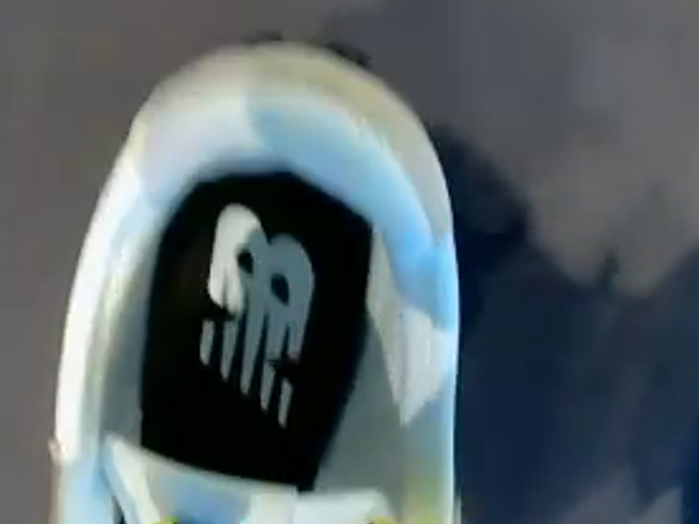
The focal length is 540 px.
Operator: Straight-line distance, the spot at pixel x=502, y=216 to the spot at pixel x=82, y=150 in cm?
Robot: 15.8
Operator: Straight-line distance, the spot at pixel x=56, y=269 to the spot at pixel x=120, y=84 in cm?
Robot: 7.3
Operator: Straight-line distance, the spot at pixel x=616, y=424 to the spot at pixel x=89, y=373 in cm?
Robot: 21.3
Operator: Distance of the spot at pixel x=469, y=193 from the lens in cm?
Robot: 19.5
Operator: How do the spot at pixel x=89, y=373 and the spot at pixel x=616, y=424 compare, which is closer to the camera?
Robot: spot at pixel x=89, y=373
Operator: please estimate depth for the spot at pixel x=120, y=84
Measure in cm.
Robot: 17.6
Operator: Estimate how far from the lens the spot at pixel x=56, y=269 is. Measure in cm.
Robot: 17.7
Operator: What's the camera depth reading for the spot at pixel x=82, y=150 in cm?
Robot: 17.6
